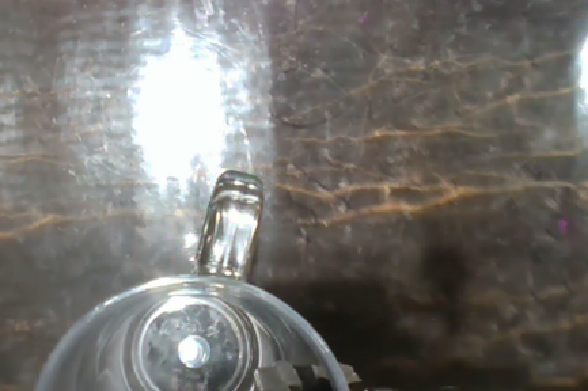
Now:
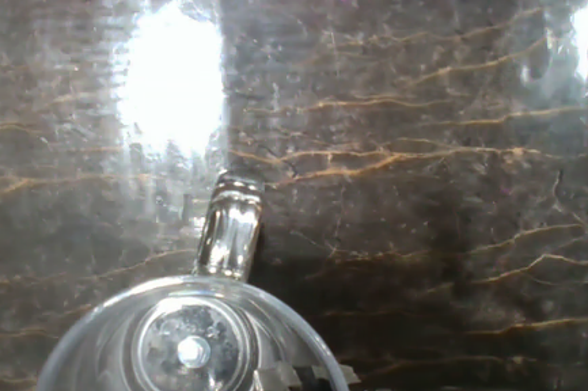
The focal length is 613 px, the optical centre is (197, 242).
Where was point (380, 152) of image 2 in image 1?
[444, 187]
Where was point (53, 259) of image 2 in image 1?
[80, 304]
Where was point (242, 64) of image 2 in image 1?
[291, 90]
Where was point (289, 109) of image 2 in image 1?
[343, 139]
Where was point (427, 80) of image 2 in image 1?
[494, 109]
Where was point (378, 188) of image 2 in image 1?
[442, 225]
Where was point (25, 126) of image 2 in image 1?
[51, 158]
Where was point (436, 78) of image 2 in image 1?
[504, 106]
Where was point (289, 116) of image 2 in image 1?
[343, 146]
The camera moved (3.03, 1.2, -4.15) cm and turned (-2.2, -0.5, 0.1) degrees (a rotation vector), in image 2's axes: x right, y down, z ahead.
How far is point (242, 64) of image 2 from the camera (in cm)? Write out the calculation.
In image 1: (291, 90)
Lens distortion: small
Without the rotation = (291, 90) rotated by (2.2, 0.5, -0.1) degrees = (297, 64)
Parallax in x = 297 - 242 = 55 px
Pixels from centre = 297 - 197 = 100 px
Depth = (focal length * move right - pixels from centre * move ahead) / parallax = (613 * 3.03 - 100 * (-4.15)) / 55 = (1857.39 - (-415)) / 55 = 2272.39 / 55 = 41.3 cm
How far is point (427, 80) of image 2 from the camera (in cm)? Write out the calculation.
In image 1: (494, 109)
Lens distortion: small
Without the rotation = (494, 109) rotated by (2.2, 0.5, -0.1) degrees = (503, 83)
Parallax in x = 503 - 427 = 76 px
Pixels from centre = 503 - 197 = 306 px
Depth = (focal length * move right - pixels from centre * move ahead) / parallax = (613 * 3.03 - 306 * (-4.15)) / 76 = (1857.39 - (-1269.9)) / 76 = 3127.29 / 76 = 41.1 cm
